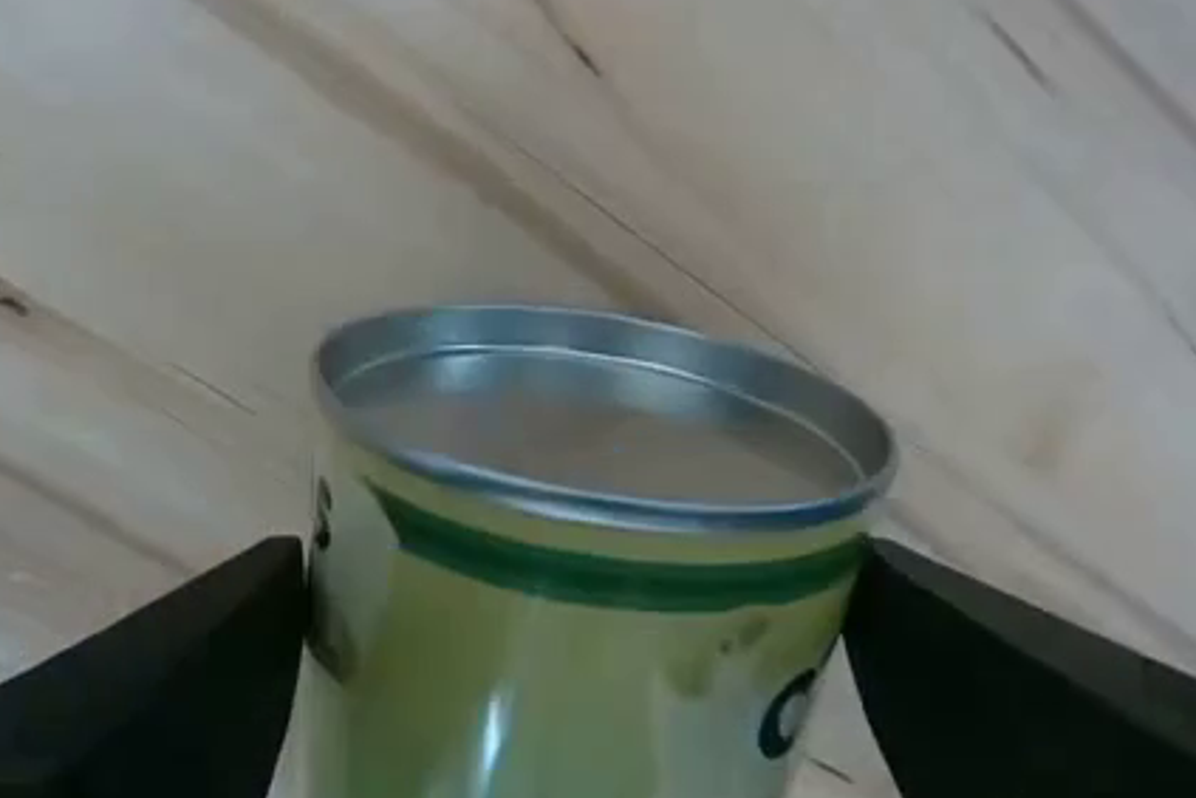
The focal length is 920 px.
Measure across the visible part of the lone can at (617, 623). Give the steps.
Real span ≈ 5.4 cm
Edge pixels: (312, 613), (837, 631)
Span in the image = √((837 − 312)² + (631 − 613)²) = 525 px
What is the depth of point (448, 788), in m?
0.088
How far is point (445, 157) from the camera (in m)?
0.130
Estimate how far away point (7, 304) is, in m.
0.135
